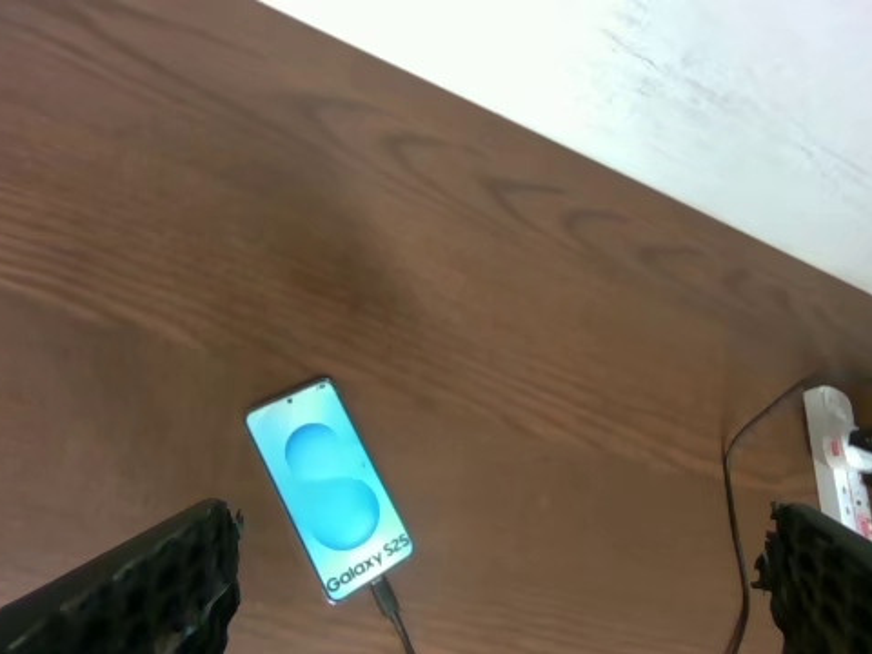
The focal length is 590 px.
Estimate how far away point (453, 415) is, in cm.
49.6
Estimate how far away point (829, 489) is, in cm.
66.0
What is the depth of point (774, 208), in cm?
74.8
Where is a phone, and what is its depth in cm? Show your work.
Location: (344, 516)
Endpoints: (286, 395), (373, 579)
Size in the image = √((373 - 286)² + (579 - 395)²) = 204 px
Physical size ≈ 14.5 cm
Distance = focal length · physical size / size in the image = 590 · 14.5 / 204 = 41.9 cm
